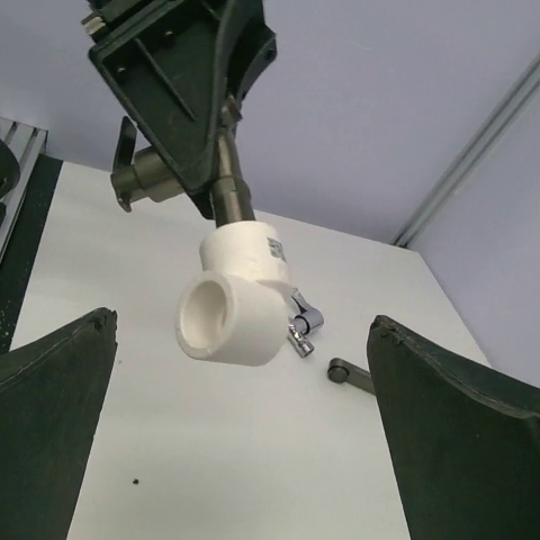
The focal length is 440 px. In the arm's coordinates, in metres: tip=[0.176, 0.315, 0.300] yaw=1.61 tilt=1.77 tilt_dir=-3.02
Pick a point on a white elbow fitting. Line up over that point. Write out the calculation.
White elbow fitting: pixel (231, 321)
Spot straight below the gripper: (233, 331)
Offset right in the picture: about -0.002 m
Offset up in the picture: about 0.002 m
Picture right, in the arm's axes = (cos(yaw), sin(yaw)) = (cos(1.61), sin(1.61)) = (-0.039, 0.999)
Picture up, in the arm's axes = (-sin(yaw), cos(yaw)) = (-0.999, -0.039)
Move = offset right * picture right + offset up * picture up = -0.002 * (-0.039, 0.999) + 0.002 * (-0.999, -0.039) = (-0.002, -0.002) m
Goal = tip + move = (0.176, 0.315) + (-0.002, -0.002) = (0.174, 0.313) m
Distance to move = sqrt((-0.002)^2 + (-0.002)^2) = 0.003 m
Lined up already (within 0.02 m)? 0.003 < 0.02, so yes
